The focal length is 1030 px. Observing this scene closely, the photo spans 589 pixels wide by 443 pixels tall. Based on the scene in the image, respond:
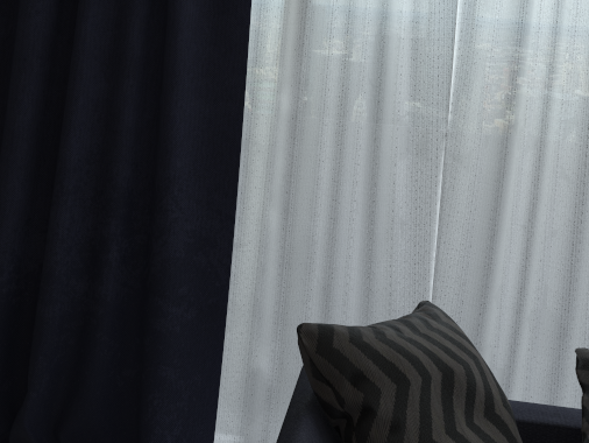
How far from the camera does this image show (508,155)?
2973 millimetres

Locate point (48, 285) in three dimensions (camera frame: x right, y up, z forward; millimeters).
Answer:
(-724, -184, 3058)

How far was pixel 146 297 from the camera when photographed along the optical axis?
3.12 m

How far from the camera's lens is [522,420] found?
2.45 metres

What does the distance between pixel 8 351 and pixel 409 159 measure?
1.34m

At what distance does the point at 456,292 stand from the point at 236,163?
75cm

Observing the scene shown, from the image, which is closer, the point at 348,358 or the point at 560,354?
the point at 348,358

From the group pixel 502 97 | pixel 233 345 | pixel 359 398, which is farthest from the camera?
pixel 233 345

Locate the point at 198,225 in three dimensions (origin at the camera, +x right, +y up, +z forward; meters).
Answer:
(-0.28, -0.01, 3.06)

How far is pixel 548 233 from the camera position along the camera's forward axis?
3073mm

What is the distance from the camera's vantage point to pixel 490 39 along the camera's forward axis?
3.03 metres

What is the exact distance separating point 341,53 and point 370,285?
2.24ft

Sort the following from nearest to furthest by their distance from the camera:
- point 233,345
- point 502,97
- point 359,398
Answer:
point 359,398, point 502,97, point 233,345

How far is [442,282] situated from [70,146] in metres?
1.17

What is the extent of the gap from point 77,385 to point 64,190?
1.92 feet

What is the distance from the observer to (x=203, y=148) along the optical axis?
9.99 ft

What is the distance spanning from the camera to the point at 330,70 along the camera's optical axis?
3078 millimetres

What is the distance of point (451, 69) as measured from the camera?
300cm

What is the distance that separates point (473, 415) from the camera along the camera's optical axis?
2186 millimetres

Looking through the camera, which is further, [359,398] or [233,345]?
[233,345]

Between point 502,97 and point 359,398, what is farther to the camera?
point 502,97

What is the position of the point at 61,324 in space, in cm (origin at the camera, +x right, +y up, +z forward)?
(-69, -30, 311)

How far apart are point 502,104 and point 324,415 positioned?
1.26m
